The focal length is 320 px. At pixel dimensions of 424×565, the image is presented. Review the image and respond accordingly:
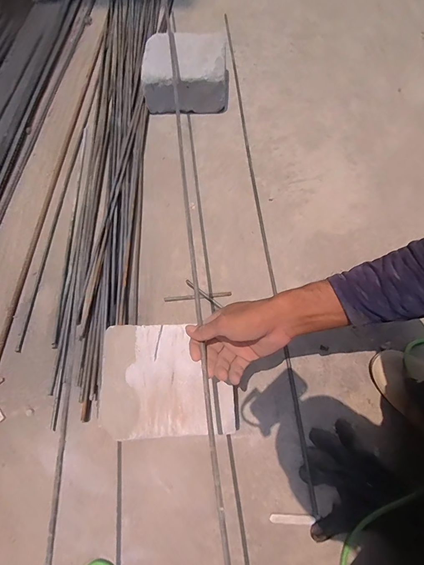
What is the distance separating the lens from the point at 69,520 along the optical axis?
19.05 inches

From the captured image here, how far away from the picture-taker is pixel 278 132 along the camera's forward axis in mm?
793

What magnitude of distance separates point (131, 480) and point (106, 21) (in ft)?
4.18

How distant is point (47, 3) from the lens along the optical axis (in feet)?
3.52

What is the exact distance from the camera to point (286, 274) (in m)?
0.64

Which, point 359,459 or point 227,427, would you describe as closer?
point 227,427

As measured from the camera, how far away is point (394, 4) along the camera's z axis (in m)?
0.99

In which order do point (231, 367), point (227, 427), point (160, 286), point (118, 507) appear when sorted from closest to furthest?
point (231, 367), point (227, 427), point (118, 507), point (160, 286)

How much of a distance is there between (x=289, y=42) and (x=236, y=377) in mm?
995

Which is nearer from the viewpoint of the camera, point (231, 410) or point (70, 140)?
point (231, 410)

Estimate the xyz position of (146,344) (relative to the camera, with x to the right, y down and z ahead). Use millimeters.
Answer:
(-102, 97, 500)

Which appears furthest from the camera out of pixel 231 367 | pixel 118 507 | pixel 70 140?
pixel 70 140

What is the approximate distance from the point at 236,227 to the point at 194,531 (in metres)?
0.55

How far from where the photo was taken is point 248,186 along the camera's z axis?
73.3 cm

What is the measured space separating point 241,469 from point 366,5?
1.32 metres

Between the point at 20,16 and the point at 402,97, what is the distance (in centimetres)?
120.1

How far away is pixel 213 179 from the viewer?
0.75 metres

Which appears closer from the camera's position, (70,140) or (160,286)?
(160,286)

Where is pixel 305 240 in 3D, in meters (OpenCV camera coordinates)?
(0.196, -0.088, 0.668)

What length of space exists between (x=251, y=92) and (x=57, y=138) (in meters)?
0.52

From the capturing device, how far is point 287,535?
0.48m

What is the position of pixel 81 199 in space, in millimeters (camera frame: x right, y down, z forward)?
(-298, -189, 727)

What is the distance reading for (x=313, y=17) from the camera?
98.0 centimetres
